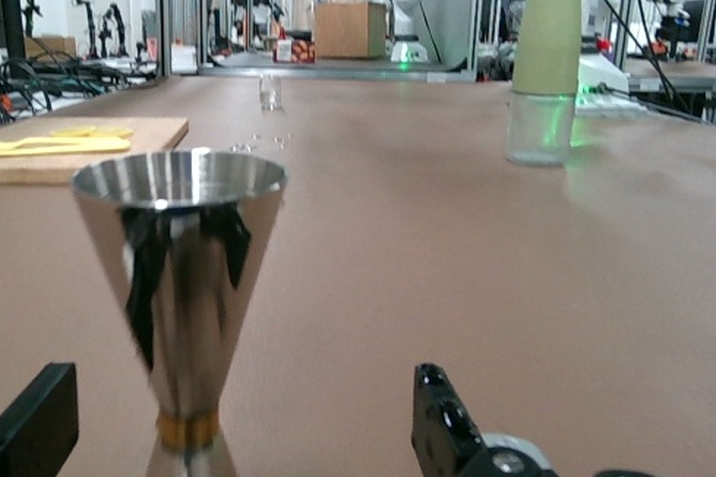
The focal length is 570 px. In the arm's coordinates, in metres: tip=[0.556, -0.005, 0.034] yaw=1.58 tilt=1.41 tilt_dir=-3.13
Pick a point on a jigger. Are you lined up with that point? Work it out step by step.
Jigger: pixel (179, 245)
Going straight down, the gripper lands: below the picture
Error right in the picture ~ -0.009 m
Error up in the picture ~ -0.043 m (measured in the arm's xy plane; from this camera angle, the point appears above the landing spot)
Picture right, in the arm's axes = (cos(yaw), sin(yaw)) = (cos(1.58), sin(1.58)) = (-0.009, 1.000)
Picture up, in the arm's axes = (-sin(yaw), cos(yaw)) = (-1.000, -0.009)
Move = error right * picture right + error up * picture up = -0.009 * (-0.009, 1.000) + (-0.043) * (-1.000, -0.009) = (0.043, -0.009) m
Goal = tip + move = (0.556, -0.005) + (0.043, -0.009) = (0.599, -0.014) m
Distance to move = sqrt(0.043**2 + (-0.009)**2) = 0.044 m
Lined up (within 0.02 m)? 0.044 >= 0.02, so no
